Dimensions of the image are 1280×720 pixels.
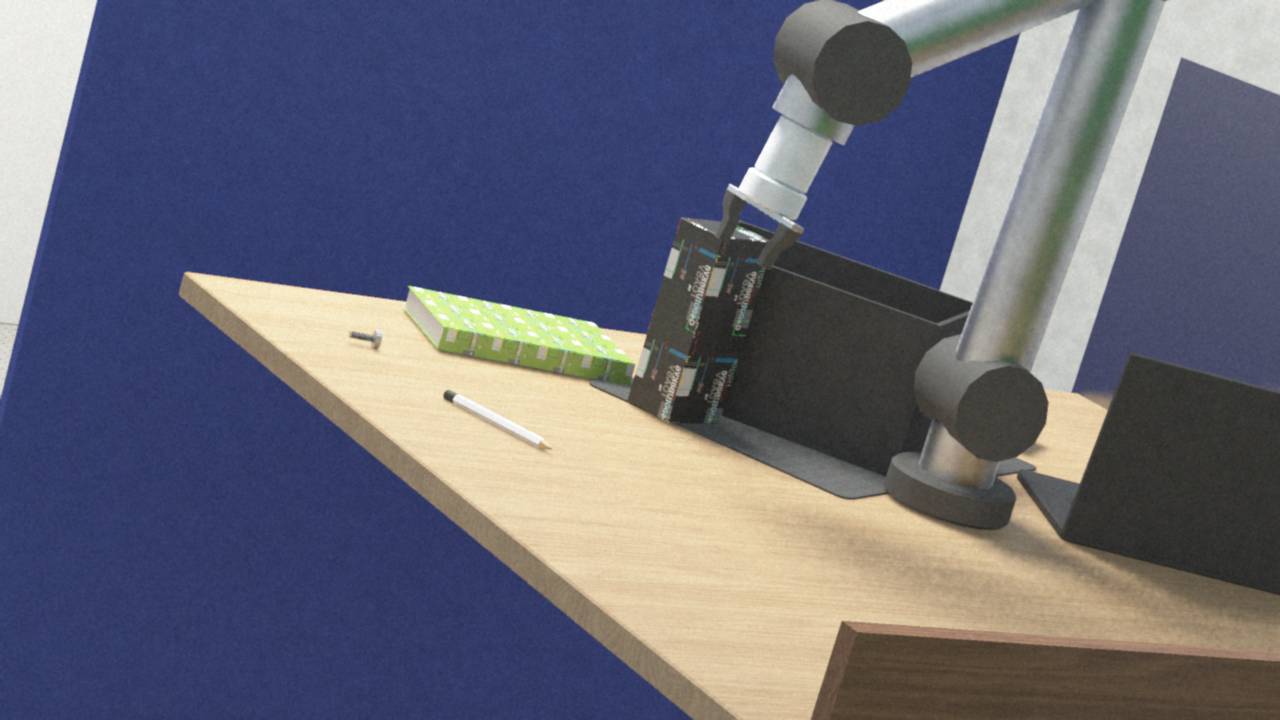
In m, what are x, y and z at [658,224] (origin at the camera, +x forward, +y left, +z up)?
(3.789, -0.024, 0.175)

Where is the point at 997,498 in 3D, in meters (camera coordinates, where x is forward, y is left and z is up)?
(2.956, -0.360, -0.140)

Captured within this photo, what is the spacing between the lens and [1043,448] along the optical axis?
3.421m

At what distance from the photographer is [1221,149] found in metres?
3.632

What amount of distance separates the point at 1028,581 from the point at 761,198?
450 millimetres

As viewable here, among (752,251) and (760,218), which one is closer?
(752,251)

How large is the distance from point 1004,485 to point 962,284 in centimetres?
445.5

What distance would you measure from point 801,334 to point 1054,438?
54.2 cm

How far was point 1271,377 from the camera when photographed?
352.4cm

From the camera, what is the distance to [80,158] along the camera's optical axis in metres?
3.343

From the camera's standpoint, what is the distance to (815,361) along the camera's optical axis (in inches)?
120.96

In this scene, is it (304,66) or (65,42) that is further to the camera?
(65,42)

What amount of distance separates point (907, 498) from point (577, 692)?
1.127 meters

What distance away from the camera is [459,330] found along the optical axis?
3.048 meters

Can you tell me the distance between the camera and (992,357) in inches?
115.60

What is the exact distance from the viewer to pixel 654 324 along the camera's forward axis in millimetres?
3037

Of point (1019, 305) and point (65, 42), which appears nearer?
point (1019, 305)

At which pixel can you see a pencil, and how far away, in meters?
(496,420), 2.821 meters

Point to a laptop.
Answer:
(1178,476)
